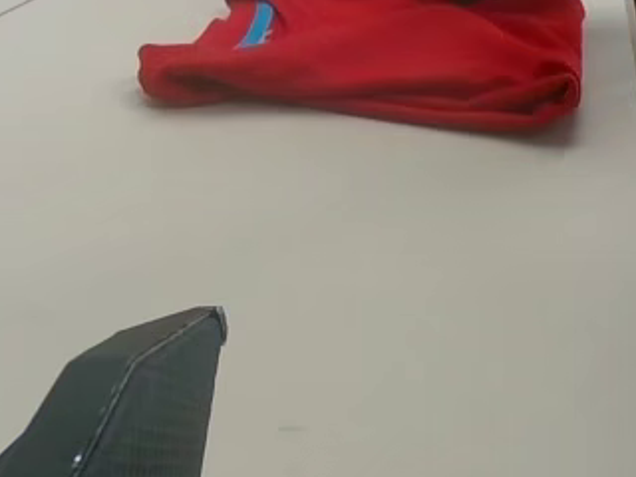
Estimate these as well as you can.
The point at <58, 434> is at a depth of 3 in.
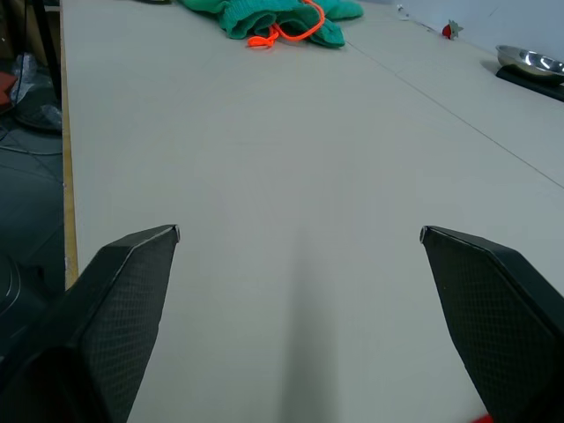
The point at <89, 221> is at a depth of 7 in.
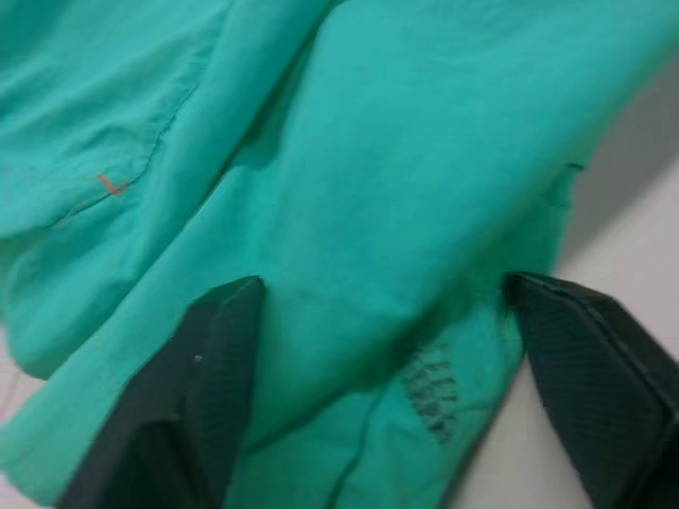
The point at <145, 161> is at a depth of 5 in.
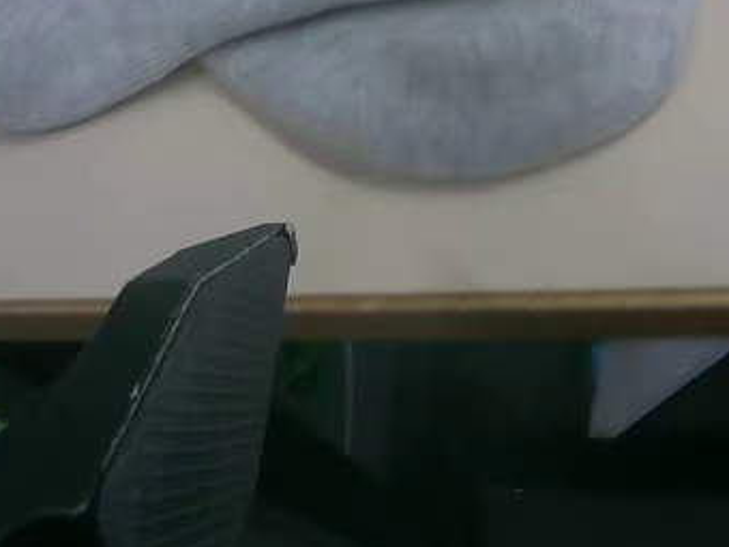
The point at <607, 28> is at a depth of 6 in.
